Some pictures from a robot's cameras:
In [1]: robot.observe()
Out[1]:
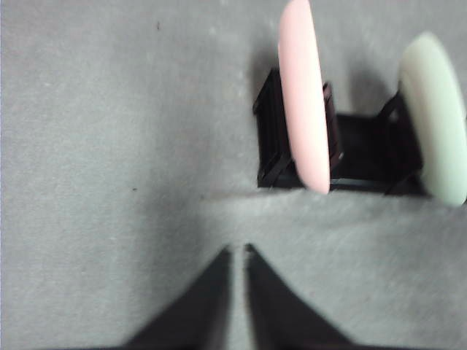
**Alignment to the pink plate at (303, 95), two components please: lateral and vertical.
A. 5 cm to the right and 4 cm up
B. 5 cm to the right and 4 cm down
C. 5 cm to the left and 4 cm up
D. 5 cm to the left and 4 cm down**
A

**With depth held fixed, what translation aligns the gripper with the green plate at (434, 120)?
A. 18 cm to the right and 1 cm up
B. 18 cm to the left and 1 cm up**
A

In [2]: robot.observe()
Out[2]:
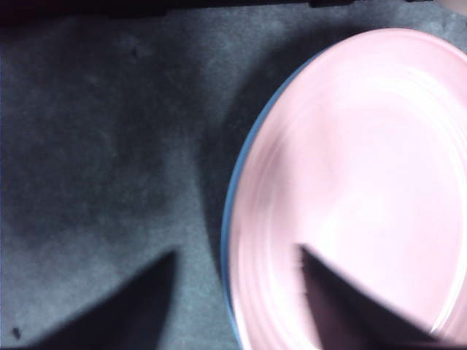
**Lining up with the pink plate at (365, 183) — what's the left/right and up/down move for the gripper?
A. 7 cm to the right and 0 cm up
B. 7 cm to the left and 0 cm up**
A

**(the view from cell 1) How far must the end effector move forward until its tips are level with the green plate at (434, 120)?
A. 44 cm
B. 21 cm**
B

